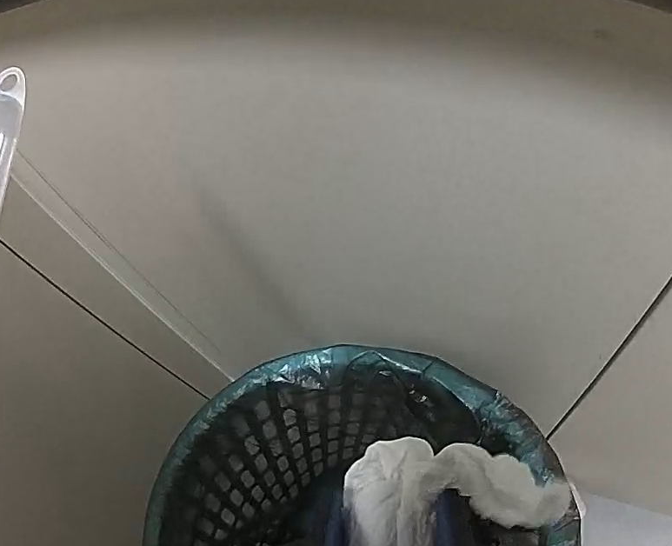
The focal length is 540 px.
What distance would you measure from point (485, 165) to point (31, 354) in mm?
364

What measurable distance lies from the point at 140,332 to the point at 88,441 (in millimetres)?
126

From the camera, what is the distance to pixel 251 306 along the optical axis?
1.361 ft

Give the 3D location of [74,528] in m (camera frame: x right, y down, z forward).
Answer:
(-0.259, 0.228, 0.428)

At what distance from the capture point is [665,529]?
1.939ft

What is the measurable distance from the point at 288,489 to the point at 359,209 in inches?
11.48

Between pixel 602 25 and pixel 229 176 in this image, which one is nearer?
pixel 602 25

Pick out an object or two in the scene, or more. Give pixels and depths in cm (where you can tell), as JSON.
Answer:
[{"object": "crumpled white tissue", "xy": [395, 531], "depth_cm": 11.3}, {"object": "dark mesh waste bin", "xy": [242, 453]}]

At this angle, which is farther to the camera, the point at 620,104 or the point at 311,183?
the point at 311,183

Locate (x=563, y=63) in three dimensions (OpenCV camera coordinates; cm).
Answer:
(6.1, -6.2, 13.4)

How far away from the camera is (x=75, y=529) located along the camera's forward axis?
0.428m

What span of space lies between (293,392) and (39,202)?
0.824 ft

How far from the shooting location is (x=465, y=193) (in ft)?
0.664

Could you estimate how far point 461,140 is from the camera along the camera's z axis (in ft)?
0.587

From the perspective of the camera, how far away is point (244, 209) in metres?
0.281

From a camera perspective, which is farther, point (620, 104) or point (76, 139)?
point (76, 139)

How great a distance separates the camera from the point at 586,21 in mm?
118

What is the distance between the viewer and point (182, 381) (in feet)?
1.997
